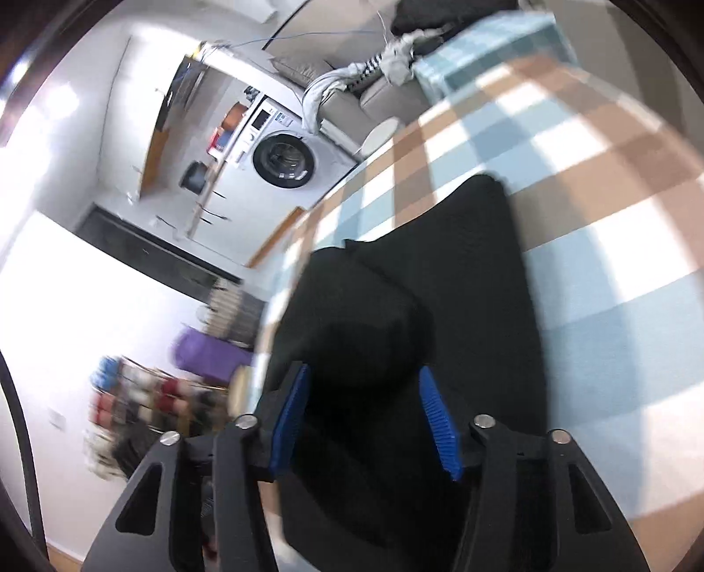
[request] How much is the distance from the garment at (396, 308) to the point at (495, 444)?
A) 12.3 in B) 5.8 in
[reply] B)
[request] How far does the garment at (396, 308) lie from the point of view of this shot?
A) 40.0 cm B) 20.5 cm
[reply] B)
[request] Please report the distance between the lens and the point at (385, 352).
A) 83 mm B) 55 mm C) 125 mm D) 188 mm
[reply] D)
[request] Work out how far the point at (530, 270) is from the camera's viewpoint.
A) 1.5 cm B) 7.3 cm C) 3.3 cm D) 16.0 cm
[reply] D)
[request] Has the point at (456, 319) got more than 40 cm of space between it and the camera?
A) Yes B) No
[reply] B)
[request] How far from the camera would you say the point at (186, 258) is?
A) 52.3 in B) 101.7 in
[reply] B)
